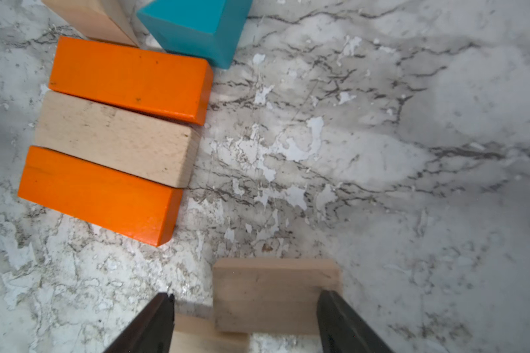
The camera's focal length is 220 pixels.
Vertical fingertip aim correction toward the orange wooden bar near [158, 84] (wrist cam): up
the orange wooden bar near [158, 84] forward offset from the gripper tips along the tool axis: 5.6 centimeters
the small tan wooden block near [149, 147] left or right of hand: left
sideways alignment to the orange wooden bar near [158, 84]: 4.1 centimeters left
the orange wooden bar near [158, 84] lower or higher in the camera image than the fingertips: higher
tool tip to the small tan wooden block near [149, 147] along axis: 4.3 centimeters
